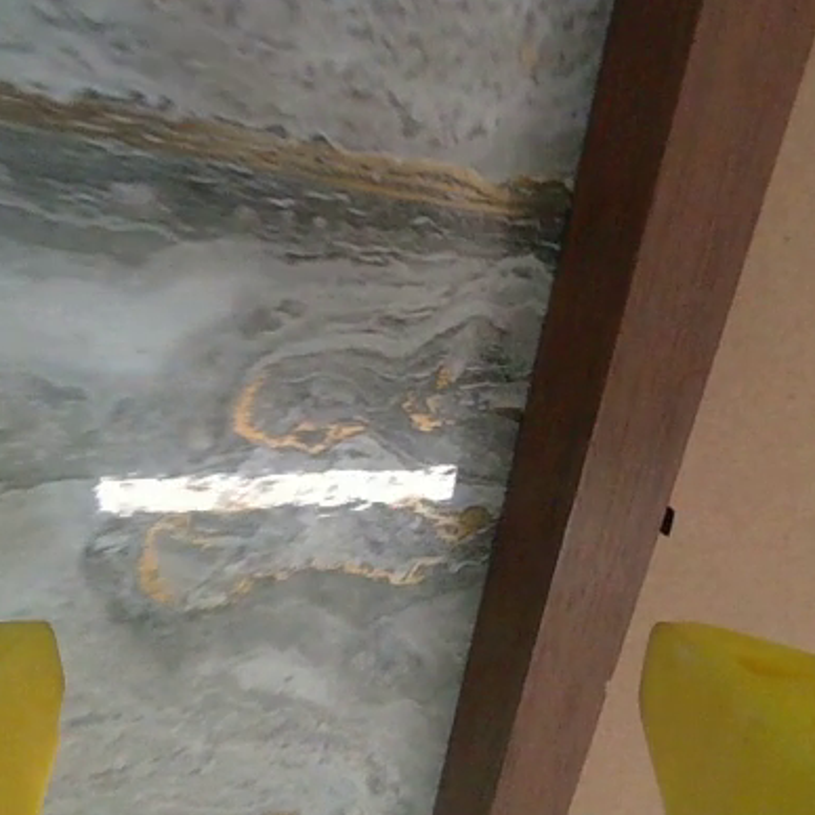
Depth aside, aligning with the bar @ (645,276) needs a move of 3.3 centimetres to the right and 4.0 centimetres up.
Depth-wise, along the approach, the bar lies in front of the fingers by 2.0 centimetres.
